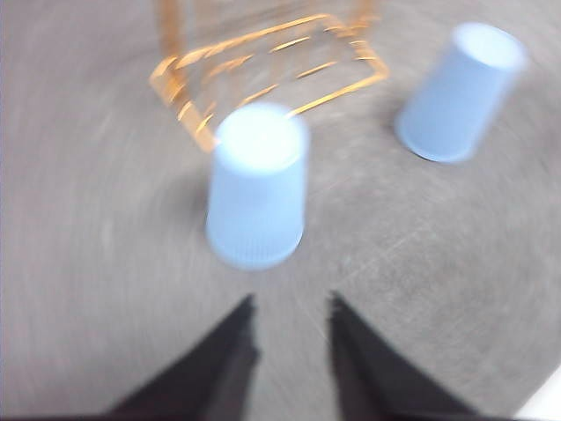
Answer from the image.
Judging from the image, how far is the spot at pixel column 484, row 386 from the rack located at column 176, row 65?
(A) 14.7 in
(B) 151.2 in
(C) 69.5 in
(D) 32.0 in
A
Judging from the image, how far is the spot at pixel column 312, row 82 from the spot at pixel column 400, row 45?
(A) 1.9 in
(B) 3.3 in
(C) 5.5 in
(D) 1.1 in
C
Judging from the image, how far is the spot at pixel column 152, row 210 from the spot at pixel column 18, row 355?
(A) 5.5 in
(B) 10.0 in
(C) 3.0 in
A
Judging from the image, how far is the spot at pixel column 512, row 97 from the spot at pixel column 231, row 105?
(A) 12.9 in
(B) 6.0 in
A
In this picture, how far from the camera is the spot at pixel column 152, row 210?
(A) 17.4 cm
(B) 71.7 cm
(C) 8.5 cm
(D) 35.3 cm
D
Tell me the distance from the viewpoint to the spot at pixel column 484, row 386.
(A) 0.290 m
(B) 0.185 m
A
